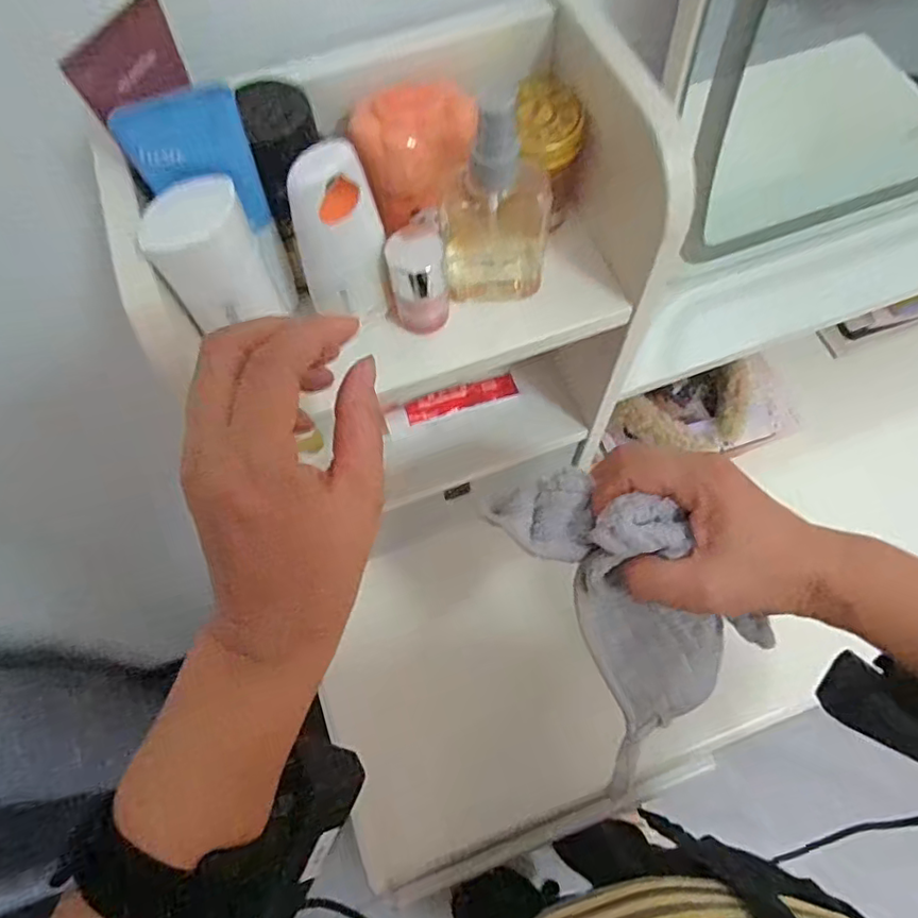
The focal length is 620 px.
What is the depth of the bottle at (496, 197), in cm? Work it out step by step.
Edges: (496, 94), (496, 301)
Real size ≈ 10.3 cm
Size in pixels = 301 − 94 = 207 px
Distance from the camera = focal length × real size / size in pixels = 620 × 10.3 / 207 = 30.9 cm
